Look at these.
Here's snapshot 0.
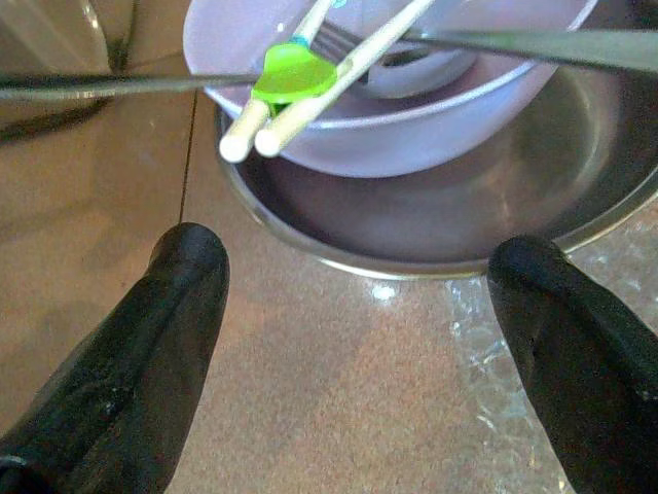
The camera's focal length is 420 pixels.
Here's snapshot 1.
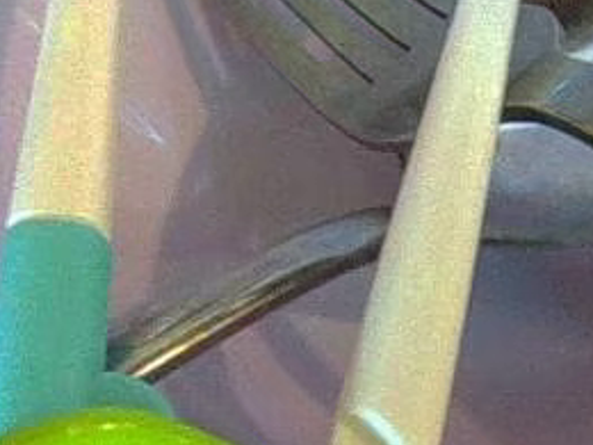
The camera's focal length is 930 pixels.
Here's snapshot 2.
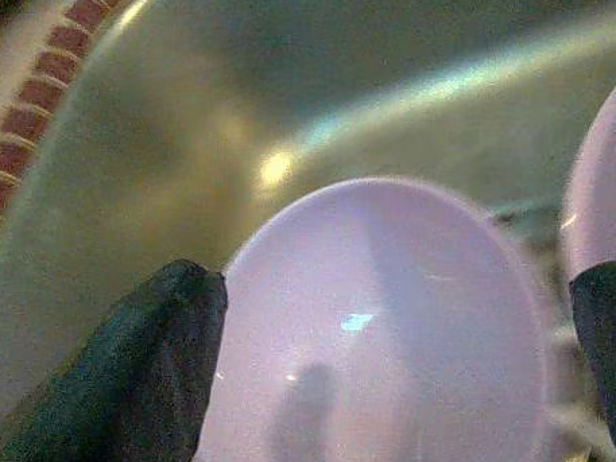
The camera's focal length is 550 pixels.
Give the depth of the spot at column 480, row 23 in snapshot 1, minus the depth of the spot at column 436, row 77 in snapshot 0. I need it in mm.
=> -100
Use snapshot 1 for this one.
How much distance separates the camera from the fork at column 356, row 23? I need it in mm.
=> 111
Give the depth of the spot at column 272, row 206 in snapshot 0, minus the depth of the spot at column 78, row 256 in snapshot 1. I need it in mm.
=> 88
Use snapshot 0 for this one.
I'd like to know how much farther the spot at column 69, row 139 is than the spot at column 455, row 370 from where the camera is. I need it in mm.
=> 104
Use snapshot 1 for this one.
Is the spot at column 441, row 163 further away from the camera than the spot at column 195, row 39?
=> no
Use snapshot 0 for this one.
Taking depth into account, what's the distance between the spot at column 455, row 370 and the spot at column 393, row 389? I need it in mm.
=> 22
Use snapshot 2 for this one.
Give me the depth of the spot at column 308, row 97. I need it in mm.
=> 323
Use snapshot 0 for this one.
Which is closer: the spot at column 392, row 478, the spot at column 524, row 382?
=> spot at column 524, row 382
